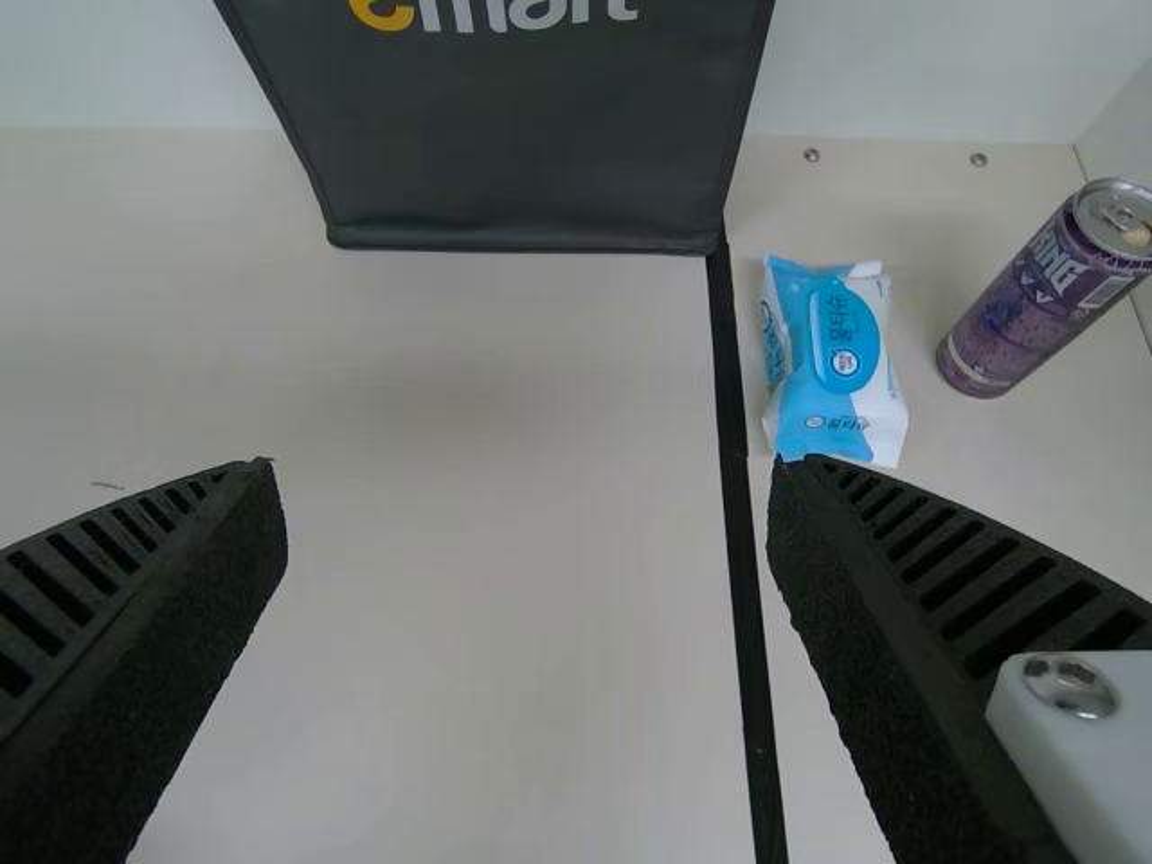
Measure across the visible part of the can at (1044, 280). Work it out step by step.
True size ~ 5.7 cm
Endpoints: (1019, 252), (1086, 327)
Size in pixels = sqrt((1086 - 1019)**2 + (327 - 252)**2) = 101 px
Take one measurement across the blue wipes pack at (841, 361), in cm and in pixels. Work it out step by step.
True size ~ 7.6 cm
Endpoints: (768, 363), (889, 361)
Size in pixels = sqrt((889 - 768)**2 + (363 - 361)**2) = 121 px
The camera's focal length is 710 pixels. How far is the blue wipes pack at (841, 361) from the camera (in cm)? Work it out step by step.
Distance = focal length * true size / size in pixels = 710 * 7.6 / 121 = 44.6 cm
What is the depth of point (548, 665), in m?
0.415
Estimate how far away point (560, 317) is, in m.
0.517
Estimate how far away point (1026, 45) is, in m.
0.524
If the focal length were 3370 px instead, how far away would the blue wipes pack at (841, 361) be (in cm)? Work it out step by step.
Distance = focal length * true size / size in pixels = 3370 * 7.6 / 121 = 211.7 cm
